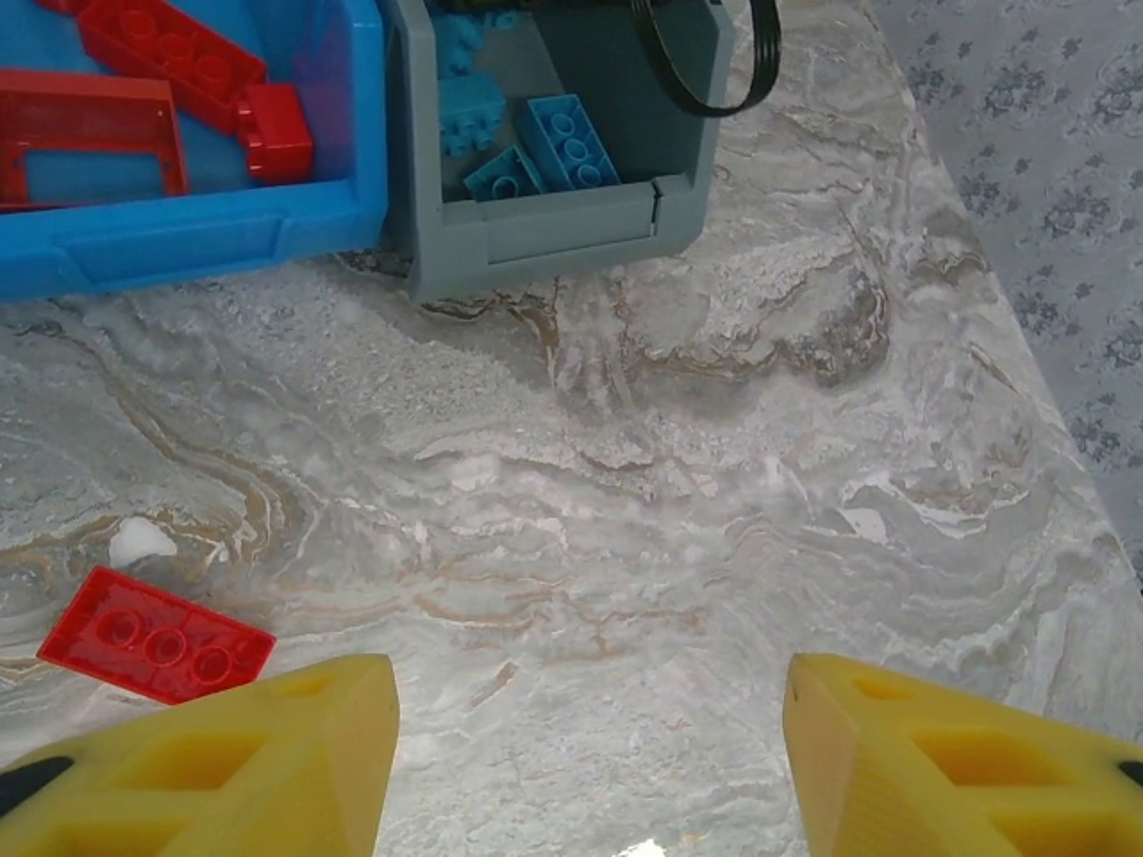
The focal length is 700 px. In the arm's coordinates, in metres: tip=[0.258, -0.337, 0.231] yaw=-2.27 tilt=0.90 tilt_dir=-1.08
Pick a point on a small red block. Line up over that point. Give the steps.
Small red block: pixel (125, 632)
Going straight down, the gripper lands at: (360, 698)
Gap right in the picture ~ -0.081 m
Gap up in the picture ~ 0.020 m
Picture right, in the arm's axes = (cos(yaw), sin(yaw)) = (cos(-2.27), sin(-2.27)) = (-0.644, -0.765)
Picture up, in the arm's axes = (-sin(yaw), cos(yaw)) = (0.765, -0.644)
Move = gap right * picture right + gap up * picture up = -0.081 * (-0.644, -0.765) + 0.020 * (0.765, -0.644) = (0.067, 0.049) m
Goal = tip + move = (0.258, -0.337) + (0.067, 0.049) = (0.325, -0.288) m
Length of the move = sqrt(0.067**2 + 0.049**2) = 0.083 m
Lined up already (within 0.02 m)? 0.083 >= 0.02, so no
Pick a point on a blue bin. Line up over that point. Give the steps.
Blue bin: pixel (318, 45)
Going straight down, the gripper lands at: (360, 698)
Gap right in the picture ~ -0.055 m
Gap up in the picture ~ 0.231 m
Picture right, in the arm's axes = (cos(yaw), sin(yaw)) = (cos(-2.27), sin(-2.27)) = (-0.644, -0.765)
Picture up, in the arm's axes = (-sin(yaw), cos(yaw)) = (0.765, -0.644)
Move = gap right * picture right + gap up * picture up = -0.055 * (-0.644, -0.765) + 0.231 * (0.765, -0.644) = (0.212, -0.107) m
Goal = tip + move = (0.258, -0.337) + (0.212, -0.107) = (0.470, -0.444) m
Length of the move = sqrt(0.212**2 + (-0.107)**2) = 0.237 m
Lined up already (within 0.02 m)? 0.237 >= 0.02, so no
